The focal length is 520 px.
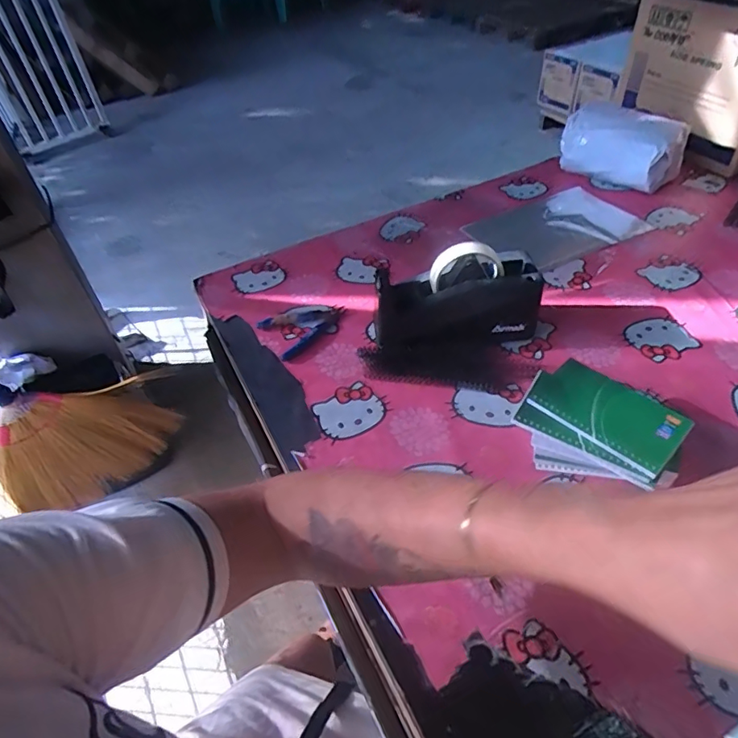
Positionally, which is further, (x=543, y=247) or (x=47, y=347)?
(x=47, y=347)

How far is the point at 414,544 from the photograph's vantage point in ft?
0.884

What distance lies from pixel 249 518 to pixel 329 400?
0.313m

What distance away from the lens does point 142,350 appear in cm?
205.1

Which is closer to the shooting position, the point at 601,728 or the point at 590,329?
the point at 601,728

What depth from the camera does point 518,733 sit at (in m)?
0.384

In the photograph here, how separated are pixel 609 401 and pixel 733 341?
267mm

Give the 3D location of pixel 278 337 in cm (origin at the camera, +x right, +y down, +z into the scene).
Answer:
(-12.3, -4.2, 70.7)

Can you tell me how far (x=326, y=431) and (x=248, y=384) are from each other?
0.492 feet

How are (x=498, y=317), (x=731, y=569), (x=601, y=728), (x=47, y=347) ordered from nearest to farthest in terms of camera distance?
(x=731, y=569), (x=601, y=728), (x=498, y=317), (x=47, y=347)

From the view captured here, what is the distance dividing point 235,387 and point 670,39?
1.018 m

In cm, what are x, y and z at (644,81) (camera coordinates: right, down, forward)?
(54.7, -57.1, 103.6)

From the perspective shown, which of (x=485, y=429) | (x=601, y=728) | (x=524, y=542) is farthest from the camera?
(x=485, y=429)

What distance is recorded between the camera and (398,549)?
0.279 m

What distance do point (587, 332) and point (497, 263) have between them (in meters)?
0.157

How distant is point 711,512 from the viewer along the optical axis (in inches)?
7.18

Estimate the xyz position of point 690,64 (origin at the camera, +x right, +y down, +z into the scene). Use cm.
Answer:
(59.7, -56.6, 96.6)

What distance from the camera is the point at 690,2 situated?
92.2cm

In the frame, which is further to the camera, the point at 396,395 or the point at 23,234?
the point at 23,234

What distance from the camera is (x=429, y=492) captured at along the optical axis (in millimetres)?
277

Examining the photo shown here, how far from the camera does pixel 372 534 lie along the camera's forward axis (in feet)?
0.936

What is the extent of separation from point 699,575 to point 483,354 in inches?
19.62

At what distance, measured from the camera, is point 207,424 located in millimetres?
1535
